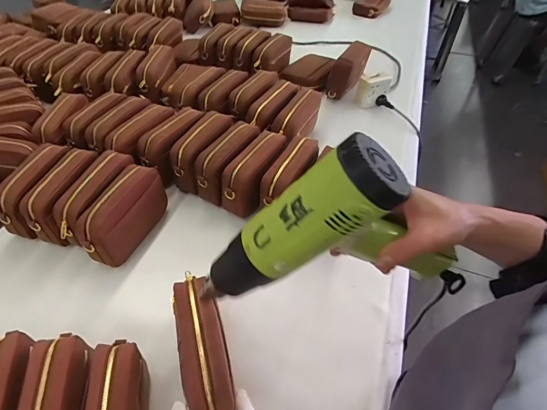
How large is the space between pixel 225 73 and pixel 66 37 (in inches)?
23.42

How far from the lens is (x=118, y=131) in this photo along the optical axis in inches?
27.77

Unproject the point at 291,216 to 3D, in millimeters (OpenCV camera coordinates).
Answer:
(15, 10, 302)

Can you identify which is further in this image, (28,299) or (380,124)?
(380,124)

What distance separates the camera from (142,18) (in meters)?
1.073

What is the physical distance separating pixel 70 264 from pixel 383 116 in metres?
0.901

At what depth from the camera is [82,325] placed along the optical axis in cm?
56.9

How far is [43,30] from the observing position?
3.491 feet

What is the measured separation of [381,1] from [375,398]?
157.4cm

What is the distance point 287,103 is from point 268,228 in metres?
0.581

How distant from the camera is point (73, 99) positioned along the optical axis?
753mm

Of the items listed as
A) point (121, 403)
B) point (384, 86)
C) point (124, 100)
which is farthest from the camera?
point (384, 86)

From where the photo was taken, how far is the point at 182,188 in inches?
29.68

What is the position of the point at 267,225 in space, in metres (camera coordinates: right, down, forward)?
(-0.006, 0.020, 0.319)

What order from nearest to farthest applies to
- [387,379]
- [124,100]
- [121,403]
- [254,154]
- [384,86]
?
[121,403], [387,379], [254,154], [124,100], [384,86]

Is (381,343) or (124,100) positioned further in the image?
(124,100)

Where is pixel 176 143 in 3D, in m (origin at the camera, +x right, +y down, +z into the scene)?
(-0.208, -0.132, 0.700)

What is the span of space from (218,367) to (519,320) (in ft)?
1.028

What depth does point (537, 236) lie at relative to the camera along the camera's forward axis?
36.1cm

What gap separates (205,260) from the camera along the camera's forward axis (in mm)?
688

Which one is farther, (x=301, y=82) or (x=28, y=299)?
(x=301, y=82)

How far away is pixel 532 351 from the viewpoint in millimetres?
232

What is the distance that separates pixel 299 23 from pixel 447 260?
128.7 centimetres
